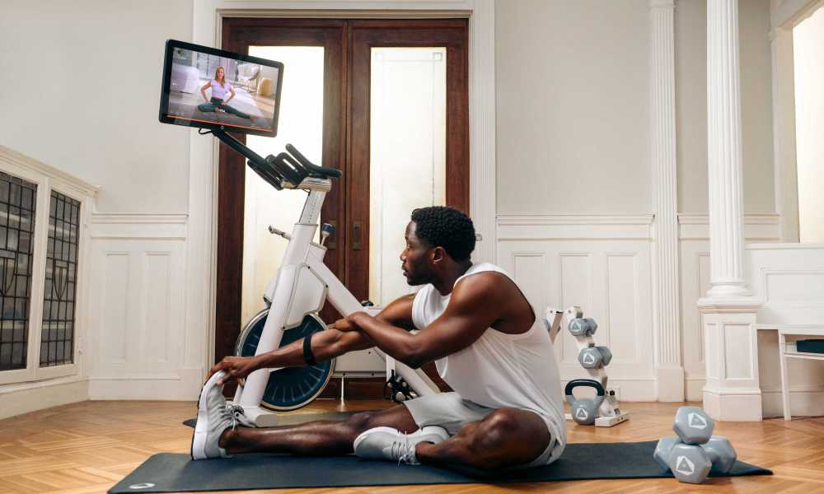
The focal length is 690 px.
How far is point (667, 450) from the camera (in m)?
2.211
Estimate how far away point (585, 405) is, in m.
3.404
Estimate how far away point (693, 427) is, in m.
2.098
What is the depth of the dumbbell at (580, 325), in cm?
351.6
